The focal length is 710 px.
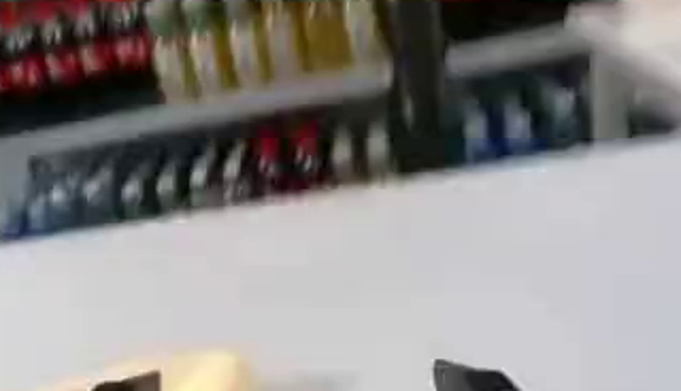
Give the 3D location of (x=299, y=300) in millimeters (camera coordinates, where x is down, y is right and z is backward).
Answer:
(65, -26, -435)

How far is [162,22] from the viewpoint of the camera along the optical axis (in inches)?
50.82

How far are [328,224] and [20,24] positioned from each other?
1041mm

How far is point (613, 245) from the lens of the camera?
1.420 feet

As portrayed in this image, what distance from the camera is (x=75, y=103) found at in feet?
4.477

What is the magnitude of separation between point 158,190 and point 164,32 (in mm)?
307

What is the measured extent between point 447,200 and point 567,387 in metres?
0.230

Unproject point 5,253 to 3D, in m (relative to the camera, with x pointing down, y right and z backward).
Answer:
(0.051, -0.297, -0.599)

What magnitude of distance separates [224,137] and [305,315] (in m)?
1.175

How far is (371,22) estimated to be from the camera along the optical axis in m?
1.277

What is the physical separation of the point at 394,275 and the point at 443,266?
0.100ft

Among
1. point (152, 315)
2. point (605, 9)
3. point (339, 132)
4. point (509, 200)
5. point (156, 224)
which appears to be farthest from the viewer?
point (339, 132)

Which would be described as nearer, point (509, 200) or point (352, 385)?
point (352, 385)

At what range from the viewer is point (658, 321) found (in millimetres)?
356

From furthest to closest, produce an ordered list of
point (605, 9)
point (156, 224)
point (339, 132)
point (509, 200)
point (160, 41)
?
point (339, 132) > point (160, 41) > point (605, 9) > point (156, 224) > point (509, 200)

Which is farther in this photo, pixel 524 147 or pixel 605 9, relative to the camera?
pixel 524 147

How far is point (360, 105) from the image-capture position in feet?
4.979

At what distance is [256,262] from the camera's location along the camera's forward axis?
494mm

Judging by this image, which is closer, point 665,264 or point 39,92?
point 665,264

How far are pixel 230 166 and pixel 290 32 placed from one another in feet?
0.959

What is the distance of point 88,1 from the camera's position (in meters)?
1.304

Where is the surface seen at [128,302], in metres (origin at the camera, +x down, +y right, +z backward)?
(0.074, -0.146, -0.473)

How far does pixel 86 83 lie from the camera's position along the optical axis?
4.409ft
